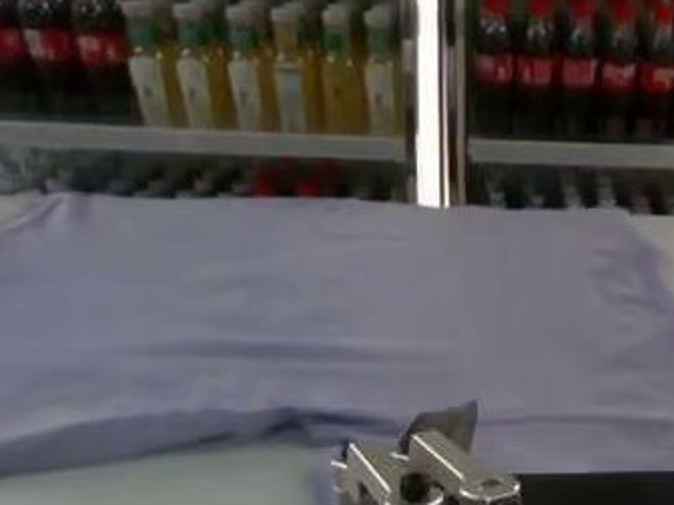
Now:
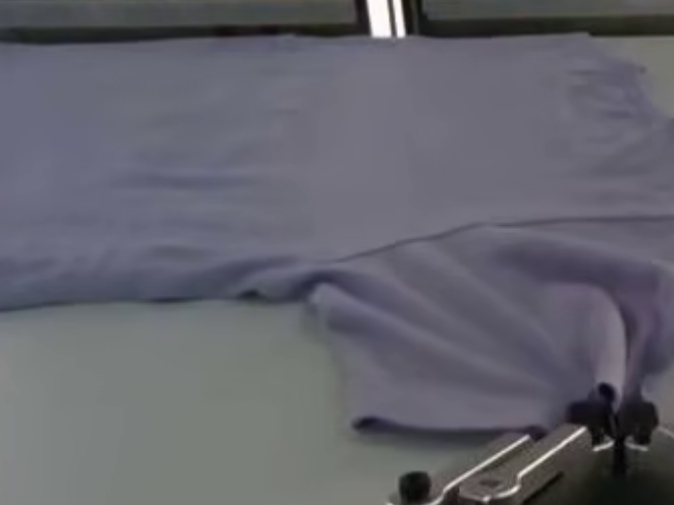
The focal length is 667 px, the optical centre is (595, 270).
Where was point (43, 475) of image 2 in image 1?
out of view
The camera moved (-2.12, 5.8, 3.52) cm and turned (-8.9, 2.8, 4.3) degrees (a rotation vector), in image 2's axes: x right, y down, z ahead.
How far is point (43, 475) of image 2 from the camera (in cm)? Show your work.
In image 1: out of view, so can't triangulate
Depth by eye ≈ 20.5 cm
